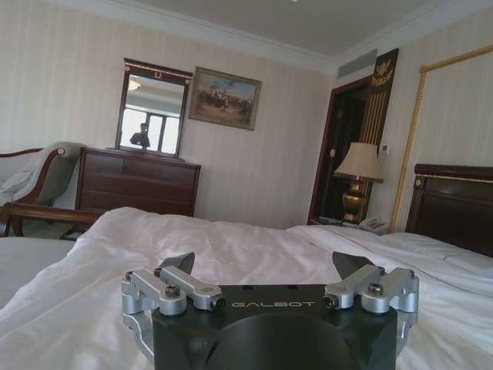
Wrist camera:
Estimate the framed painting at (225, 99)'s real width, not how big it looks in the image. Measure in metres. 0.79m
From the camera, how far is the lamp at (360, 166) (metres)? 2.61m
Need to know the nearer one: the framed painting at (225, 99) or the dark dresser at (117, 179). the dark dresser
